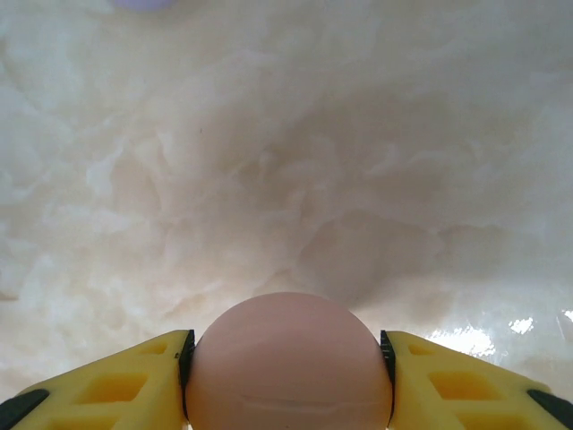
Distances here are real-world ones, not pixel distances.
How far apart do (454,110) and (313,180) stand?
0.048 m

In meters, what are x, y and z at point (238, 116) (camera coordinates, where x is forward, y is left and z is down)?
(0.122, 0.017, -0.035)

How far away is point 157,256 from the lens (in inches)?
5.53

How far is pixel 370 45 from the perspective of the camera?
107 mm

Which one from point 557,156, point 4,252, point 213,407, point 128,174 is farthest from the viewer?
point 4,252

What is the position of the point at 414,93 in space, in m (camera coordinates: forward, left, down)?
(0.107, -0.039, -0.038)

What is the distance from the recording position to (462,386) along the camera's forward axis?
7.1cm

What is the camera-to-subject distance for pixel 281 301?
82 millimetres

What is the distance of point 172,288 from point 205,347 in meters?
0.070

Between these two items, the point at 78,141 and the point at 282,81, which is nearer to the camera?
the point at 282,81

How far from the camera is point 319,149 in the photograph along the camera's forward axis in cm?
11.7

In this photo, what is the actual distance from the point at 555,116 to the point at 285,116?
3.12 inches

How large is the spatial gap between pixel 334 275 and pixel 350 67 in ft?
0.225

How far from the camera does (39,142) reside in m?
0.145

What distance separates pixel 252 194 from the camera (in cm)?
12.6

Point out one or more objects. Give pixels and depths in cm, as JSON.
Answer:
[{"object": "round pale pink charging case", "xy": [288, 349], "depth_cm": 7.2}]

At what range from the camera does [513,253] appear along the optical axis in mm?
107

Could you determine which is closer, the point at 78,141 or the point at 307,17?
the point at 307,17
